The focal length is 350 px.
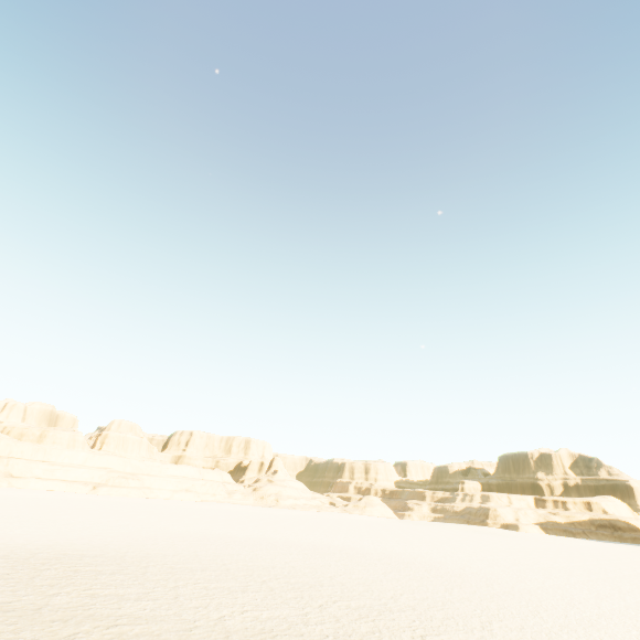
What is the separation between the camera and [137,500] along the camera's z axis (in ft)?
211

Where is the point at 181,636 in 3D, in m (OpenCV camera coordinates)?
(-3.37, 7.71, 8.26)

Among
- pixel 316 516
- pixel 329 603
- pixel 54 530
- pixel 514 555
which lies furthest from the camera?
pixel 316 516

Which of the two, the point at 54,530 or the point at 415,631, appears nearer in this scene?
the point at 415,631

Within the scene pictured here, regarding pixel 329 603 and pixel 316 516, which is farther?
pixel 316 516

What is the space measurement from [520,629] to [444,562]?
605 inches

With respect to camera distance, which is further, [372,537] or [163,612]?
[372,537]

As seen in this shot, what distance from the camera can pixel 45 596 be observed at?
394 inches

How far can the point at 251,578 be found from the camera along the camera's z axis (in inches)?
573

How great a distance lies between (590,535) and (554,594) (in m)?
76.5

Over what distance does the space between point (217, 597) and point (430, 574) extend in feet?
44.4

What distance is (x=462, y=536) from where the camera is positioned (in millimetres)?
52991

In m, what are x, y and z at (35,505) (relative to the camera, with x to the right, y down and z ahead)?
(-31.09, 20.53, 37.21)

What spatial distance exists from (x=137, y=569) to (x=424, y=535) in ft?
146

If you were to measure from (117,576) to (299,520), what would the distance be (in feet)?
158

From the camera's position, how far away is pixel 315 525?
46.9 meters

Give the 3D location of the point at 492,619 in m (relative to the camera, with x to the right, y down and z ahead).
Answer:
(6.00, 10.53, 12.17)

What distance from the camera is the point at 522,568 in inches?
995

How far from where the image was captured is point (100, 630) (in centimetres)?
810

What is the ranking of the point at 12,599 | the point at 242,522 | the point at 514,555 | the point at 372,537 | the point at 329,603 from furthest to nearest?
the point at 242,522
the point at 372,537
the point at 514,555
the point at 329,603
the point at 12,599

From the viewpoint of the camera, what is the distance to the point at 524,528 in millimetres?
72465

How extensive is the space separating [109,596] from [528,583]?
21.4m

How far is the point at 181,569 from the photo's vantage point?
14.9m
